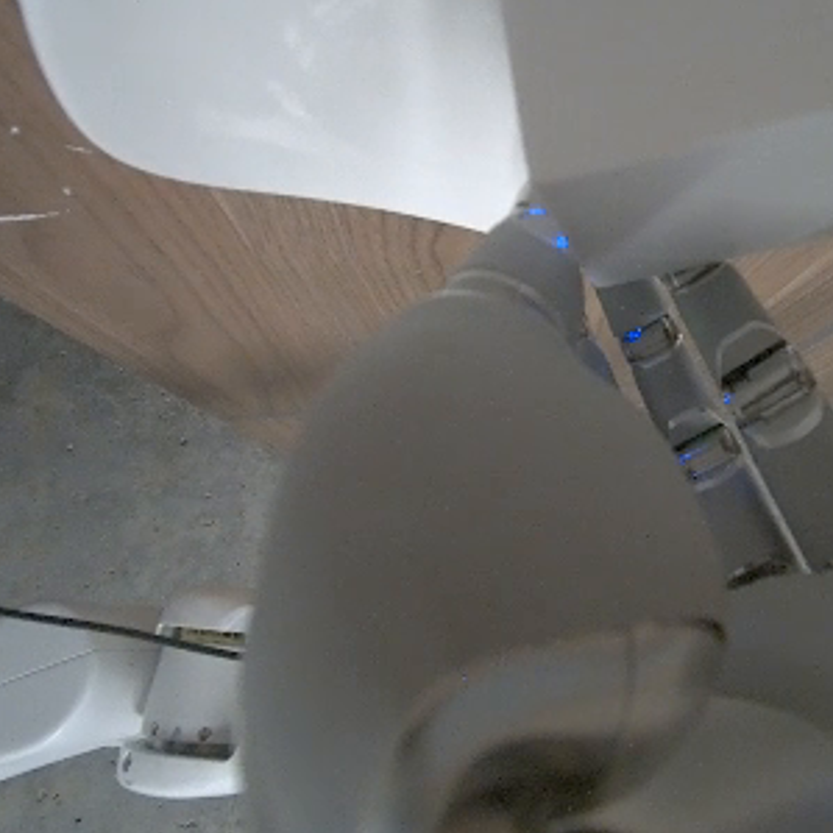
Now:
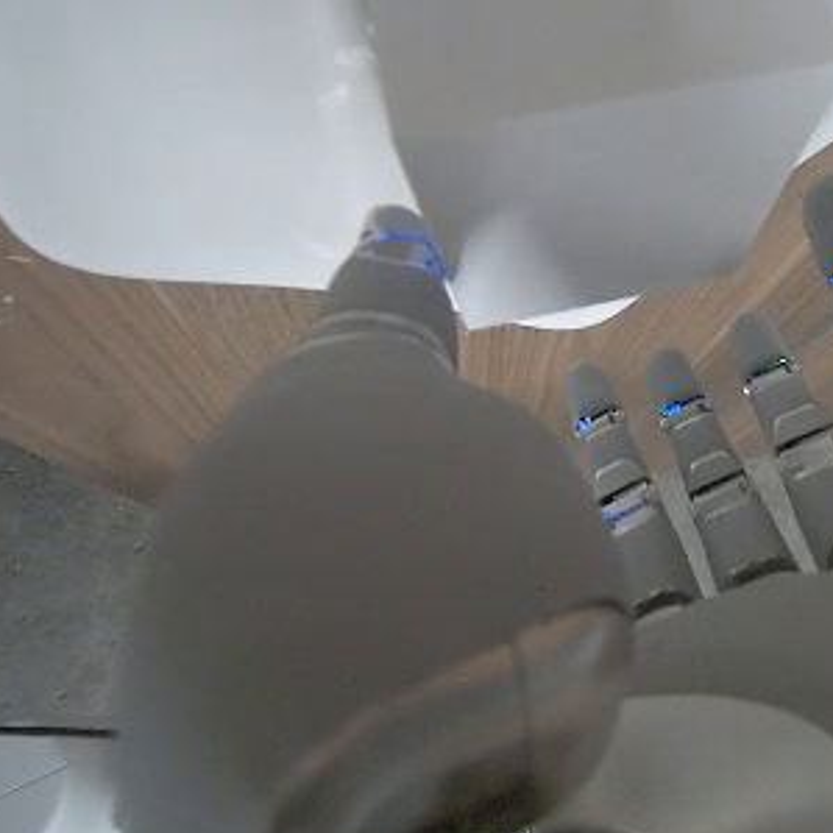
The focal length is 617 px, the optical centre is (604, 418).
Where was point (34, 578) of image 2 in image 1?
[86, 459]
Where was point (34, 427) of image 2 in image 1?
[89, 321]
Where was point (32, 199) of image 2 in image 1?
[94, 87]
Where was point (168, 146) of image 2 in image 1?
[240, 38]
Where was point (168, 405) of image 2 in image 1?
[220, 311]
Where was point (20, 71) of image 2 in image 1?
out of view
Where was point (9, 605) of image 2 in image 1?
[63, 483]
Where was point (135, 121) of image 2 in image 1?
[206, 6]
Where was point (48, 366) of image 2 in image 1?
[105, 262]
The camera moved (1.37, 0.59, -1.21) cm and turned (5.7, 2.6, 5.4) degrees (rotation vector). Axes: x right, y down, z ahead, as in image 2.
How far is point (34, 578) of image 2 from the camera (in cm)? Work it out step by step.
Same point in image 1: (86, 459)
Lens distortion: small, but non-square pixels can throw off triangulation
Depth by eye ≈ 63.7 cm
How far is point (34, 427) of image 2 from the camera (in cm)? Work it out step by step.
Same point in image 1: (89, 321)
Lens distortion: small
With the camera's turn undone = (89, 321) rotated by (-5.7, -2.6, -5.4) degrees = (39, 432)
Shift in x = 39 − 34 = 5 px, too small to triangulate
Depth by eye ≈ 29.4 cm
